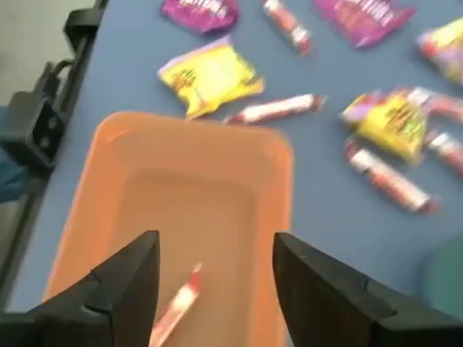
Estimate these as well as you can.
Prompt: How far forward must the end effector still travel before its fingertips come level with the orange bin at [196, 194]? No need to be exact. Write numbers in words.
Response: Six inches.

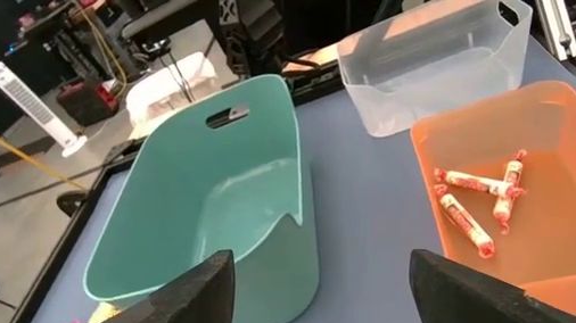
Prompt: How far forward must the end effector still travel before its fingertips come level with the orange bin at [559, 228]? No need to be exact. Write numbers in words.
Response: Seven inches.

